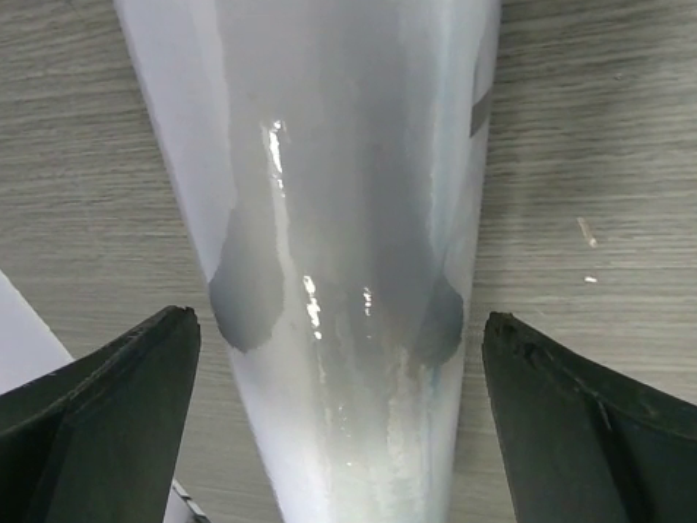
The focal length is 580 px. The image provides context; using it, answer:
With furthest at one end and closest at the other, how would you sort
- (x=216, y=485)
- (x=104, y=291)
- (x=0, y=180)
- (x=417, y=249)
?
1. (x=216, y=485)
2. (x=104, y=291)
3. (x=0, y=180)
4. (x=417, y=249)

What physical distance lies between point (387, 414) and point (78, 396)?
7.4 centimetres

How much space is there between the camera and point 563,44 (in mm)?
124

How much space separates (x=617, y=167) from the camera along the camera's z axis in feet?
0.458

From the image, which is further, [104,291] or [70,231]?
[104,291]

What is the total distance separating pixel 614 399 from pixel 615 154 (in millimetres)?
75

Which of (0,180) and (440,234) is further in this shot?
(0,180)

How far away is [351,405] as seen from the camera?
0.136 metres

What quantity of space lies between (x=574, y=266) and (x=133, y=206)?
14.8cm

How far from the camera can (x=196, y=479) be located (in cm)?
35.8

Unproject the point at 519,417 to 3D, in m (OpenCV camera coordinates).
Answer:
(0.035, 0.031, 0.116)

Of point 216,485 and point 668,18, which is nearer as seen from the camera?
point 668,18

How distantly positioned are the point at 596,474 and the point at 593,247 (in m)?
0.089

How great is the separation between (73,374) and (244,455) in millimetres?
233

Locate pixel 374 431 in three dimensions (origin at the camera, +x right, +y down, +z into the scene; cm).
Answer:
(0.7, 4.2, 14.4)

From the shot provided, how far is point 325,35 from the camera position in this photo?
3.18 inches

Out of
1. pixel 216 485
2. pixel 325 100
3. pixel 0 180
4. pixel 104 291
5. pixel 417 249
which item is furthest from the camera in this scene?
pixel 216 485

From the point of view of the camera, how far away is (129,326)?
0.848 ft

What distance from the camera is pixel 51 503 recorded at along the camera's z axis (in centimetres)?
7.5

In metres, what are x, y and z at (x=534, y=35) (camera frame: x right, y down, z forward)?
(0.041, -0.050, 0.124)

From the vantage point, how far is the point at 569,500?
9.2 cm

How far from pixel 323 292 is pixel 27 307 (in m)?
0.269

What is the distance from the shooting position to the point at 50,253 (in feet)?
0.778
